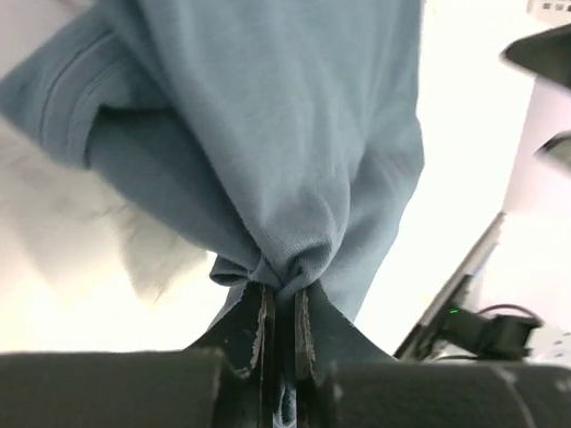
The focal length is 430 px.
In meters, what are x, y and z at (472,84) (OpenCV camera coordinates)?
(0.198, -0.137, 0.451)

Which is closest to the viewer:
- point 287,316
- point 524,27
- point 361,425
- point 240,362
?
point 361,425

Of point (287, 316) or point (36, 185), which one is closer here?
point (287, 316)

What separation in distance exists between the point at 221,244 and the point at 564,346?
2.016ft

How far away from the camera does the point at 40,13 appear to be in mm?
127

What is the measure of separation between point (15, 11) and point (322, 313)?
119mm

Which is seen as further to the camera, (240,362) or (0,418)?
(240,362)

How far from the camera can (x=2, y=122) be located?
0.128 meters

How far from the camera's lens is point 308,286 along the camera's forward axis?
0.117 metres

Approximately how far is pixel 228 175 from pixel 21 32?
0.074 metres

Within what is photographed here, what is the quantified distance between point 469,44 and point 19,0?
0.393m

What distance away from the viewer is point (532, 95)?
740 mm

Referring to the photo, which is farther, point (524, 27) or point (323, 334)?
point (524, 27)

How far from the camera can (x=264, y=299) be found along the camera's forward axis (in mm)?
108

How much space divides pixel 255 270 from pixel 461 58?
368 millimetres

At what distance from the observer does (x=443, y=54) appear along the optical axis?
36.5 cm

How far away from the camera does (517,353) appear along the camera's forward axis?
60.9 centimetres

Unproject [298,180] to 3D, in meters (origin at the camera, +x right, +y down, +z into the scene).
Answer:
(0.004, -0.011, 0.134)

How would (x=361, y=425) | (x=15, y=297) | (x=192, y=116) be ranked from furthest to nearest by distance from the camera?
(x=15, y=297) → (x=192, y=116) → (x=361, y=425)

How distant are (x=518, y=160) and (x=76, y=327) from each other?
837 millimetres

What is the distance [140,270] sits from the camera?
0.188 m

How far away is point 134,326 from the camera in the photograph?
195mm

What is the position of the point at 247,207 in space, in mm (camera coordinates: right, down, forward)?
(-11, -2, 121)
